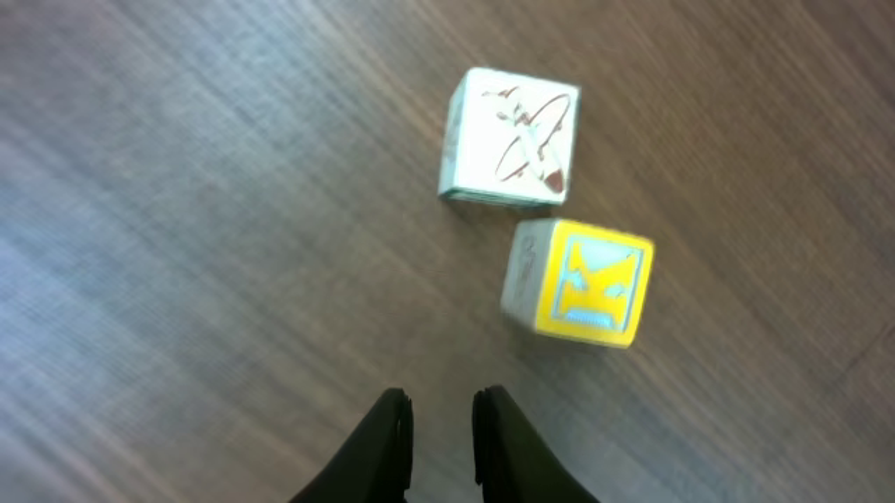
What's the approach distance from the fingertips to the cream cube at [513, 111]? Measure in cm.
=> Roughly 4.6 centimeters ahead of the tips.
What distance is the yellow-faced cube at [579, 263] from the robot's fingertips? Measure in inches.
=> Distance is 2.1 inches.
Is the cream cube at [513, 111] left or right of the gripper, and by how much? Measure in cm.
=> It's 1.7 centimeters right.
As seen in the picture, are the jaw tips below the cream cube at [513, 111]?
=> Yes.
